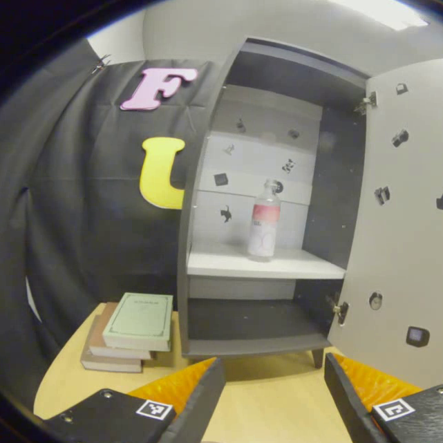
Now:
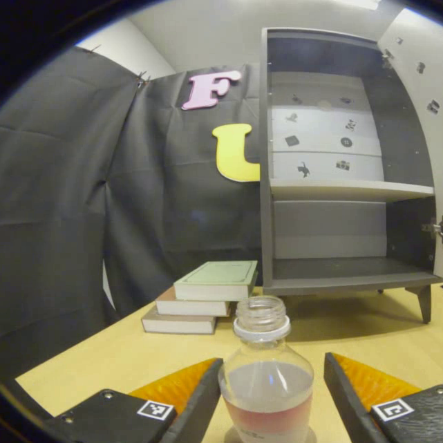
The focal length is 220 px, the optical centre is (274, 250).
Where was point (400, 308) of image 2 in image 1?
[298, 354]
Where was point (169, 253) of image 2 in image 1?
[87, 273]
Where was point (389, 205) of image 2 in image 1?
hidden
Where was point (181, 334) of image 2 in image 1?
[116, 374]
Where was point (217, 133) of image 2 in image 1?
[147, 146]
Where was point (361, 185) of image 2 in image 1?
[276, 269]
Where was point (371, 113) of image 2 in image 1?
[315, 154]
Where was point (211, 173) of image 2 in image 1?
[133, 194]
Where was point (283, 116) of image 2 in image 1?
[219, 146]
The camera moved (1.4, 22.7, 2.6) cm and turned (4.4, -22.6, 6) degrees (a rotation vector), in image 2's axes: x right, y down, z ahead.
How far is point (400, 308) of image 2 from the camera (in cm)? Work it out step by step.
Match in image 1: (298, 354)
Lens distortion: too large to triangulate
Estimated depth ≈ 55.4 cm
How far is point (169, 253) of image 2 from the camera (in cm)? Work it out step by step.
Match in image 1: (87, 273)
Lens distortion: too large to triangulate
Estimated depth ≈ 87.8 cm
